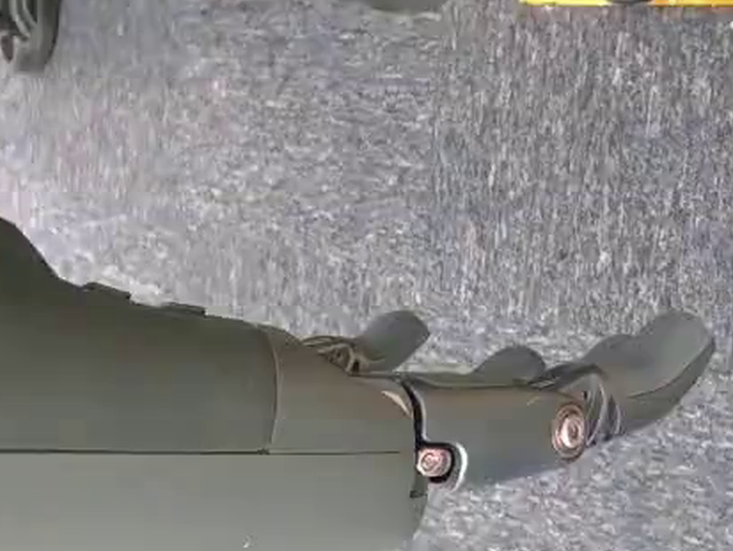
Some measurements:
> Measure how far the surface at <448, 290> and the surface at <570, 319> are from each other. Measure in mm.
approximately 168mm
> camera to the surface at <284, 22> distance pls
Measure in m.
approximately 1.07m
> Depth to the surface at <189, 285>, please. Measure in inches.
approximately 51in
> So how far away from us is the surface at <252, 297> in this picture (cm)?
approximately 118cm
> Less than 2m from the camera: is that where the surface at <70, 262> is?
yes
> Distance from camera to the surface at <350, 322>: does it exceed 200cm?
no
